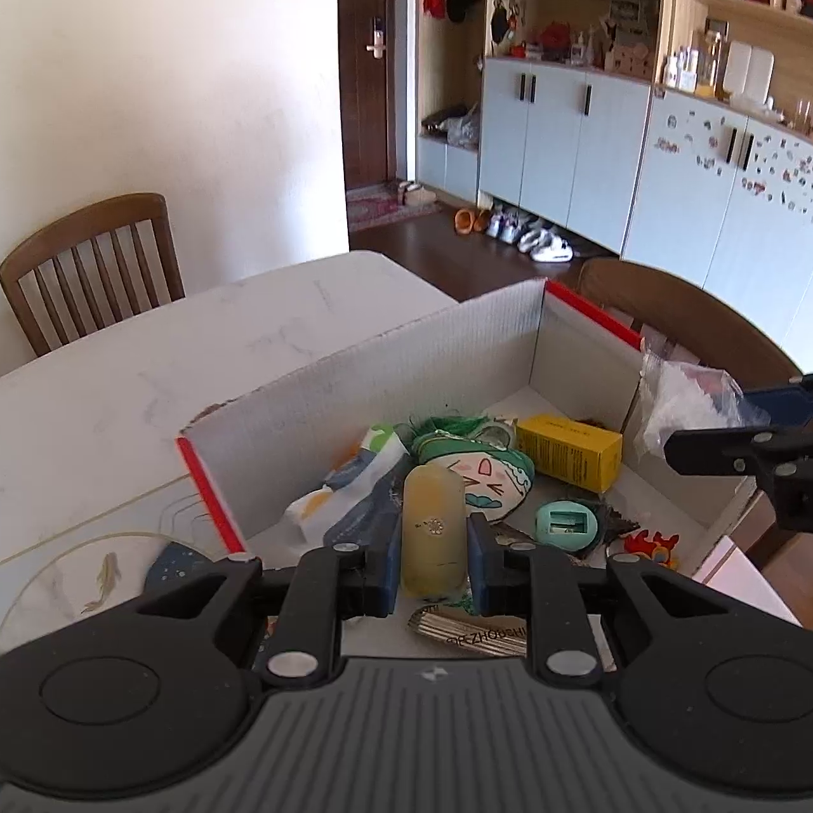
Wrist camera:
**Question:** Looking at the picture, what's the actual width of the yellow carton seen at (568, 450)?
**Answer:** approx. 4.2 centimetres

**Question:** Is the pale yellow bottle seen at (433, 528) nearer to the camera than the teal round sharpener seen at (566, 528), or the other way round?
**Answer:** the pale yellow bottle

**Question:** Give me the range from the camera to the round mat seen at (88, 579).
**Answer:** approx. 26.4 centimetres

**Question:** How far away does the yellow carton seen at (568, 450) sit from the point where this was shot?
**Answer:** approx. 30.2 centimetres

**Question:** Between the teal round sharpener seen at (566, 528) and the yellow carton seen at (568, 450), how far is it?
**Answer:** approx. 5.4 centimetres

